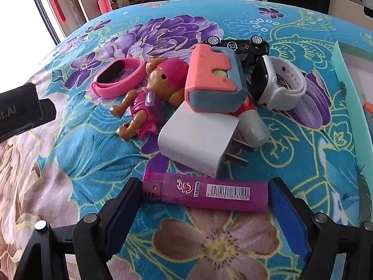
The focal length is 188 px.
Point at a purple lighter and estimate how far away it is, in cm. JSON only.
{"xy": [205, 192], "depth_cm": 10.7}
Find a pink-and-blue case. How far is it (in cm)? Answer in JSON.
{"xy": [214, 78], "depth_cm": 11.7}
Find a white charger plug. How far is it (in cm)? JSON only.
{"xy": [197, 140], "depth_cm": 11.2}
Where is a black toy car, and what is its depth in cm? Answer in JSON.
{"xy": [240, 43], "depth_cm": 16.7}
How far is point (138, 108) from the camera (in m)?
0.136
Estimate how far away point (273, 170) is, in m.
0.122
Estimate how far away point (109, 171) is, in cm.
13.0
